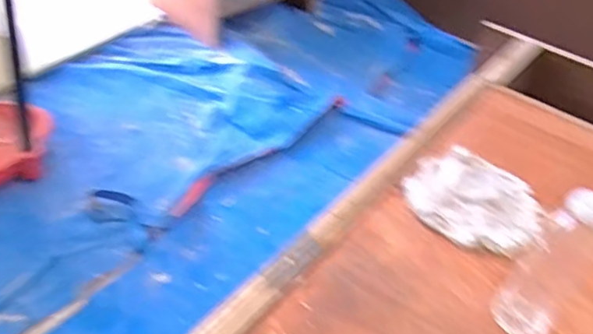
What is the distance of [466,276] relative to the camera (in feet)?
2.21

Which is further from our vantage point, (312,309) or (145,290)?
(145,290)

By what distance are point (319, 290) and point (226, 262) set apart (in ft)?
1.61

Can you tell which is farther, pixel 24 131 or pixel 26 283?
pixel 24 131

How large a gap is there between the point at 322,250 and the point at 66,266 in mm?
548

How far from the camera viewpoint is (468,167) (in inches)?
30.97

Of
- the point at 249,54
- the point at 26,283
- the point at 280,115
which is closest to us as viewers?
the point at 26,283

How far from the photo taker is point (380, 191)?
30.20 inches

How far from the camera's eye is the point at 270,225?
1185 mm

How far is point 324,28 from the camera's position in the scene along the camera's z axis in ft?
5.83

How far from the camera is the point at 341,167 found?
130.4 cm

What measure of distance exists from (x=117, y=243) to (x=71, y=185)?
0.628 ft

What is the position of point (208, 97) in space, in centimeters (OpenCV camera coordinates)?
(-21.3, -16.8, 141.1)

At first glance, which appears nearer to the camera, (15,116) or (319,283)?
(319,283)

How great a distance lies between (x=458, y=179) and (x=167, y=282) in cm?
54.5

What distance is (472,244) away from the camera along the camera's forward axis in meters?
0.71

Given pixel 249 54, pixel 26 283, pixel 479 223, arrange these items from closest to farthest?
pixel 479 223 → pixel 26 283 → pixel 249 54

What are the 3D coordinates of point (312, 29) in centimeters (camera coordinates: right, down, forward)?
(4.6, -40.8, 173.3)

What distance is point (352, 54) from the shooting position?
1688 millimetres

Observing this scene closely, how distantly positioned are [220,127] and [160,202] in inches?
11.38

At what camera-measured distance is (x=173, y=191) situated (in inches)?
46.87

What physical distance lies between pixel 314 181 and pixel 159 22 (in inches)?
26.94

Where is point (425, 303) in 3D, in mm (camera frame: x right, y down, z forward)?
(142, 150, 643)
